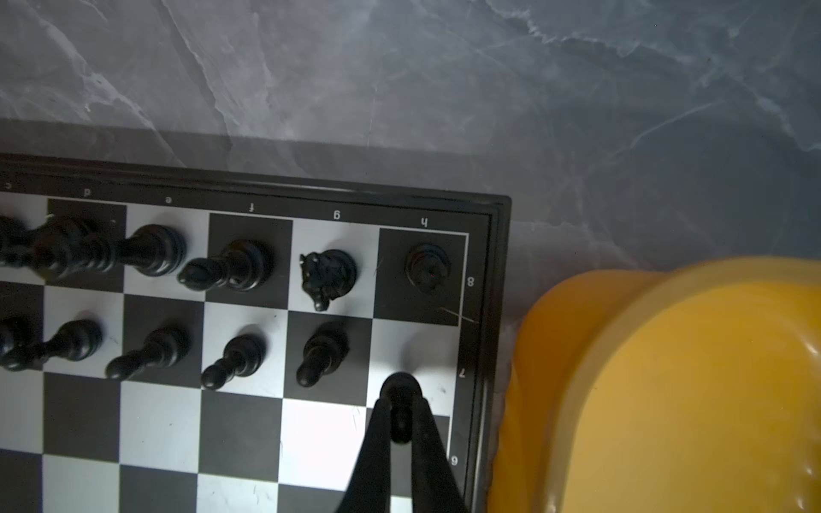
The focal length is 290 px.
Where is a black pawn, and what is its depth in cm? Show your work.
Location: (243, 355)
Edges: (223, 355), (247, 376)
Apparent size = sqrt((247 - 223)^2 + (376 - 355)^2) = 32 px
True size: about 1.3 cm
Distance from the camera = focal length * true size / apparent size = 290 * 1.3 / 32 = 11.8 cm
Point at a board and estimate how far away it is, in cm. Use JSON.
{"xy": [149, 442], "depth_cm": 12.5}
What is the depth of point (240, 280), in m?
0.108
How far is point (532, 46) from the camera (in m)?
0.130
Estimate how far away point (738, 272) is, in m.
0.068
